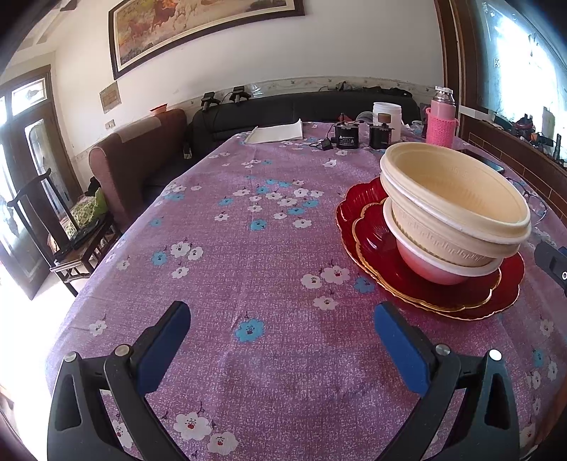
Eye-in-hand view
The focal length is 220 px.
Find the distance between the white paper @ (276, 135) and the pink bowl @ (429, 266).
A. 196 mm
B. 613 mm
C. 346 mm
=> B.
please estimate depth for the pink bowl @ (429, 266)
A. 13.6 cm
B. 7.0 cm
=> A.
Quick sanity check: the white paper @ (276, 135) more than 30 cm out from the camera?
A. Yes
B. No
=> A.
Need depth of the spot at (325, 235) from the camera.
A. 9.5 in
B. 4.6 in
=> A.
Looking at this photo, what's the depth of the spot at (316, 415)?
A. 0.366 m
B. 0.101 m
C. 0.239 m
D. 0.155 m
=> B.
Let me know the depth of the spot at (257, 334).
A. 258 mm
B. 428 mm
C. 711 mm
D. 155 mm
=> D.
